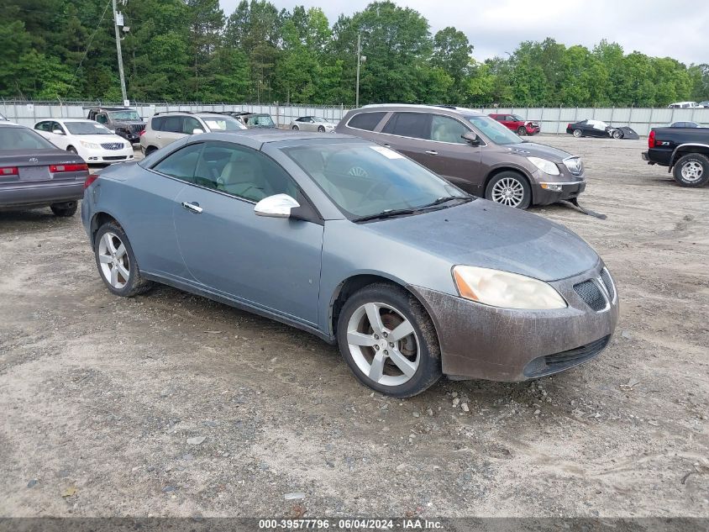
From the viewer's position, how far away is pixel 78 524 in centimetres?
254

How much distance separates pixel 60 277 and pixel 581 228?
7230mm

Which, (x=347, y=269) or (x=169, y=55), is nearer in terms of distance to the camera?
(x=347, y=269)

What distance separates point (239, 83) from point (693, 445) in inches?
3056

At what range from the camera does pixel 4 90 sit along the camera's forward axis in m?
57.8

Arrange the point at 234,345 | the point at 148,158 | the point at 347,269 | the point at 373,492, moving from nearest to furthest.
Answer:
the point at 373,492, the point at 347,269, the point at 234,345, the point at 148,158

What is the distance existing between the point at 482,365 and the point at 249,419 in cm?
137

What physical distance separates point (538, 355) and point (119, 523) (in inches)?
88.2

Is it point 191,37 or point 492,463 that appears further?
point 191,37

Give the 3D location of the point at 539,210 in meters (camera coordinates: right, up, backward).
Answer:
(3.26, 0.98, -10.30)

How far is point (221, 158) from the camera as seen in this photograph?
453 centimetres

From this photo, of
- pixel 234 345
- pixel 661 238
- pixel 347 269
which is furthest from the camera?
pixel 661 238

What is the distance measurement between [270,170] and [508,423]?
2.33 m

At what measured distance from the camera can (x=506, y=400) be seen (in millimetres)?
3652

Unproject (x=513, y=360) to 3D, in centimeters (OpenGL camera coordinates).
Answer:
(87, -52, -321)

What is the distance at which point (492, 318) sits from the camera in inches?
125

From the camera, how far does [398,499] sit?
2.72m

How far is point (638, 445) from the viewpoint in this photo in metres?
3.18

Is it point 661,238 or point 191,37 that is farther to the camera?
point 191,37

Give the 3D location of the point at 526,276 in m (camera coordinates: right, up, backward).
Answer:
(0.97, -0.06, -3.31)

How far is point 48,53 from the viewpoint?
2420 inches

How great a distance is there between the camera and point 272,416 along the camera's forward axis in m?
3.42

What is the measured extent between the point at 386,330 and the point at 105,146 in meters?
15.2
